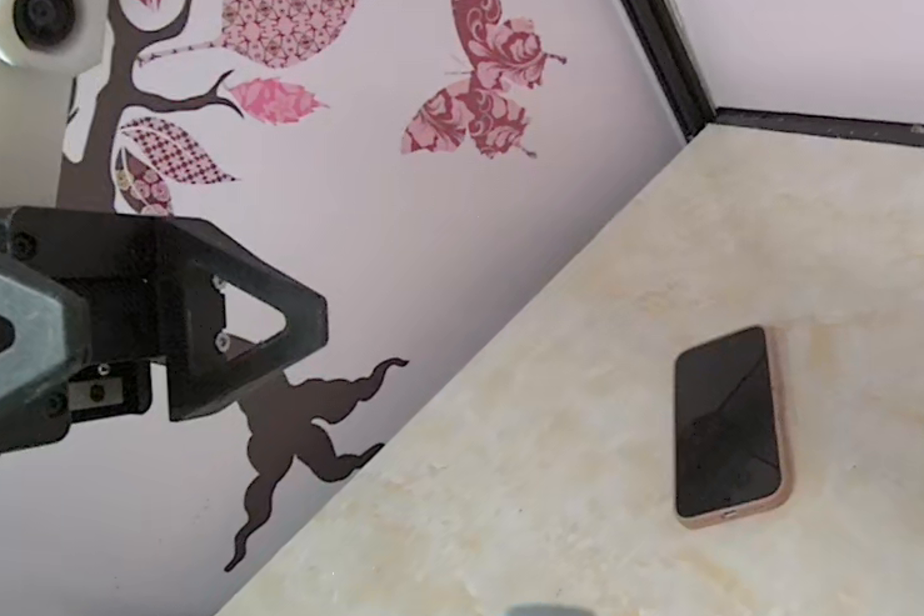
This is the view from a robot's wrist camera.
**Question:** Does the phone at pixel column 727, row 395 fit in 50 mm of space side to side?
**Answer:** no

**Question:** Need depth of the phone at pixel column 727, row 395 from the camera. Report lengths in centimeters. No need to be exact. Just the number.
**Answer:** 58

